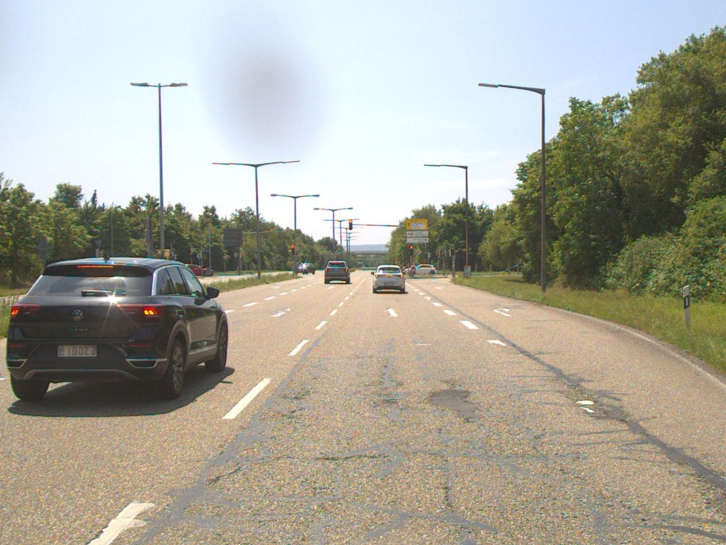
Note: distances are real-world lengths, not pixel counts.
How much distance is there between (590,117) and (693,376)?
131 ft

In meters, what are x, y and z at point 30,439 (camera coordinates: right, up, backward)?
(-2.87, -1.37, -7.78)

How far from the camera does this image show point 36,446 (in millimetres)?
7485

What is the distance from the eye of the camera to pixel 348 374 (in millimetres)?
12150

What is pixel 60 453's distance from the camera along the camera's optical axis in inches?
283

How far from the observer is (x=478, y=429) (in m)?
8.05

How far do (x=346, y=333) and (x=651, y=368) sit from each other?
7.69 metres

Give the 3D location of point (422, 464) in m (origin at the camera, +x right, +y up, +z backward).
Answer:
(0.45, -1.41, -6.73)

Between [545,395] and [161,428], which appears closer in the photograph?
[161,428]

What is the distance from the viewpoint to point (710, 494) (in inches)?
226

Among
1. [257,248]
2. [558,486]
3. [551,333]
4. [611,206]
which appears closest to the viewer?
[558,486]

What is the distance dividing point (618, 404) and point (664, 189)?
33.7 metres

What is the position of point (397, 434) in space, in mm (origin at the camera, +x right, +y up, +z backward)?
(313, -1385, -7825)

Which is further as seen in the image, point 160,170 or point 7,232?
point 7,232

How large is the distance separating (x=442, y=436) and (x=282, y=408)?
7.24 ft

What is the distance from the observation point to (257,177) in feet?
228

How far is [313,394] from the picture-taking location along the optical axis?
1019 centimetres

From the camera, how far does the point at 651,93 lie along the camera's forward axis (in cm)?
4157

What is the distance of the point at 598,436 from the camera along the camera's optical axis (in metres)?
7.65

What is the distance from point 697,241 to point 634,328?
1338cm

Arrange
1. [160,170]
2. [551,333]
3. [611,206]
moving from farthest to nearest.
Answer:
[611,206], [160,170], [551,333]

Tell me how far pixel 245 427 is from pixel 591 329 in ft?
42.6
